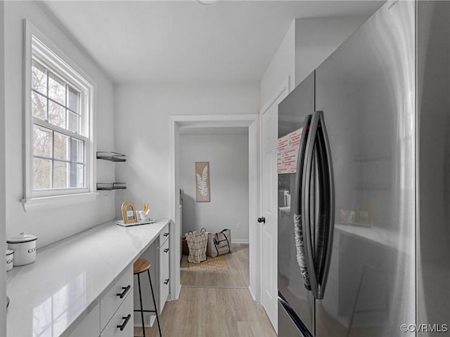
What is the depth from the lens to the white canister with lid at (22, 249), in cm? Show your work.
Edge pixels: (21, 232), (21, 266)
Actual size across the line of sight ≈ 18.1 cm
Size in pixels = 266 - 232 = 34 px
Focal length ≈ 290 px
Depth = focal length · actual size / size in pixels = 290 · 18.1 / 34 = 154.4 cm
